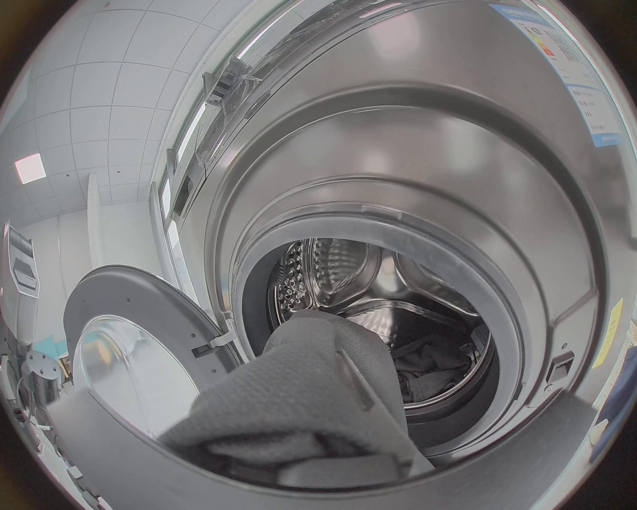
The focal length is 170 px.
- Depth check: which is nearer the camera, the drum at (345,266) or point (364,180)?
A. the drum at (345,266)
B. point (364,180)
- B
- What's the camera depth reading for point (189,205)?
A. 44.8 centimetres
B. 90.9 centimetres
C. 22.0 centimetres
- C
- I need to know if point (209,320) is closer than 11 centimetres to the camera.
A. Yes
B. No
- B
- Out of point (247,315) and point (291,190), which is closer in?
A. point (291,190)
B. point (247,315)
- A
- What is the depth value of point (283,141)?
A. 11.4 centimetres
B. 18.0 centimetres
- A
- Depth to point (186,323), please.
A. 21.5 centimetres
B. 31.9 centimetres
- A
